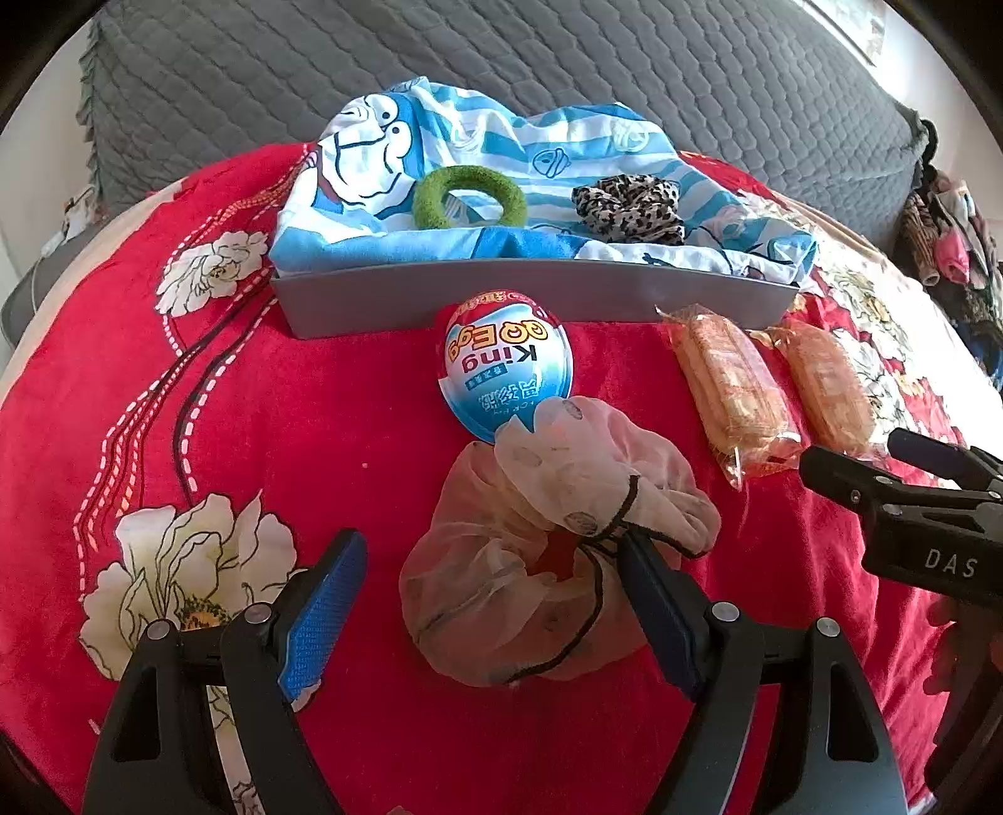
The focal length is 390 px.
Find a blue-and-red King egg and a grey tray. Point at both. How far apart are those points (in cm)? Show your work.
Blue-and-red King egg: at (506, 370), depth: about 12.8 cm
Grey tray: at (617, 293), depth: about 17.7 cm
Gap across the image: about 7.4 cm
Depth gap = 17.7 - 12.8 = 4.9 cm
Distance = sqrt(gap across the image^2 + depth gap^2) = sqrt(7.4^2 + 4.9^2) = 8.9 cm
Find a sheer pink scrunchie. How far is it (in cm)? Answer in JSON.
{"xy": [552, 552], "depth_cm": 10.1}
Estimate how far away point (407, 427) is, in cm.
15.1
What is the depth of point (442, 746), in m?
0.085
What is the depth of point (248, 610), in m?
0.068
